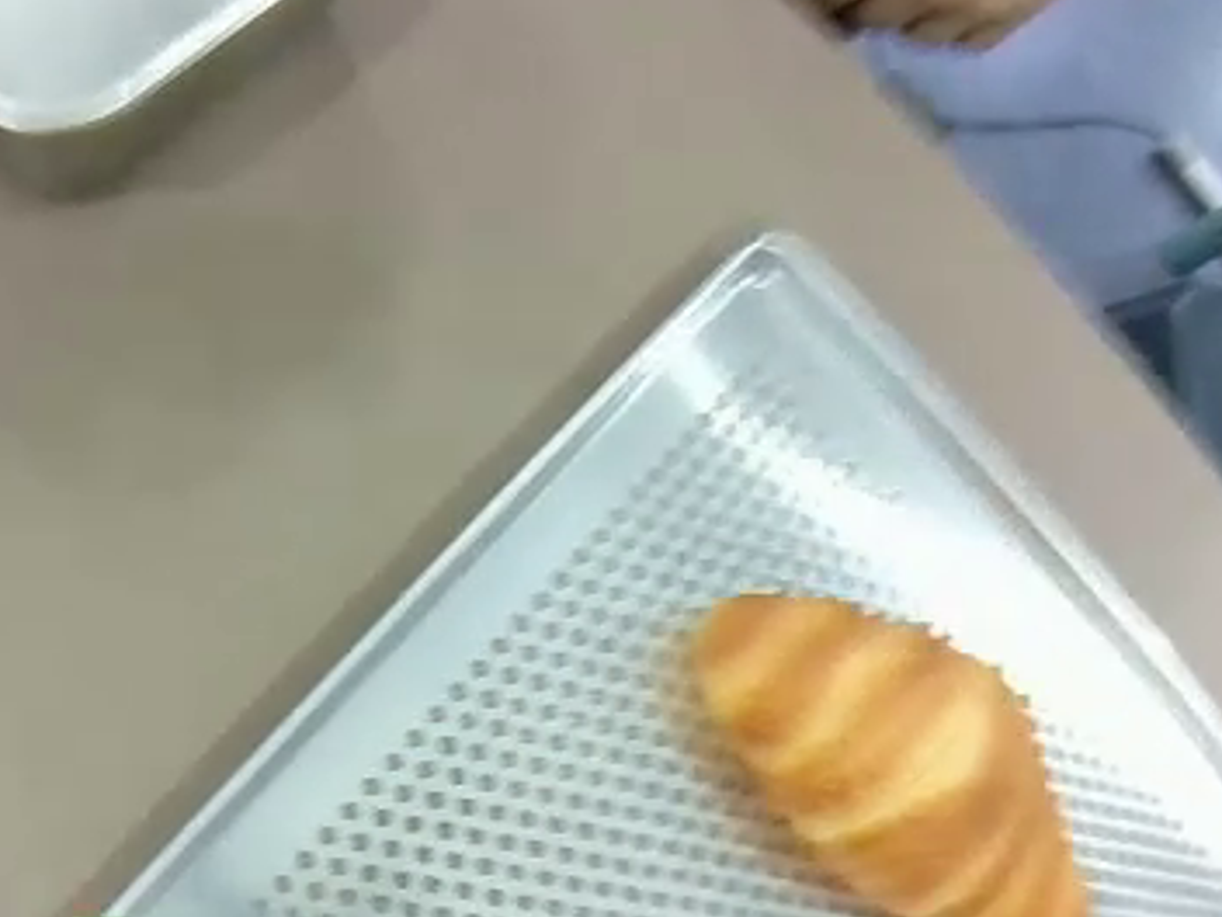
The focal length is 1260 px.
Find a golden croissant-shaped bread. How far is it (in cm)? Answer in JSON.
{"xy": [883, 741], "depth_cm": 29.7}
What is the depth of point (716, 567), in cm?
34.1
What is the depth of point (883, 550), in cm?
35.5
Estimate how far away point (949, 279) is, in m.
0.379
